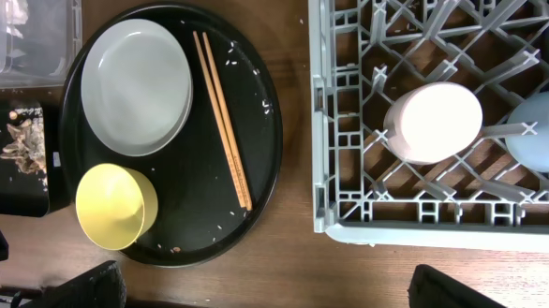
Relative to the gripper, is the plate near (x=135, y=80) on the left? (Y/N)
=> Y
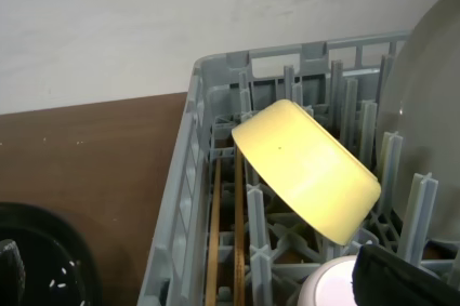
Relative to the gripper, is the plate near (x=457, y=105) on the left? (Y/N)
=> N
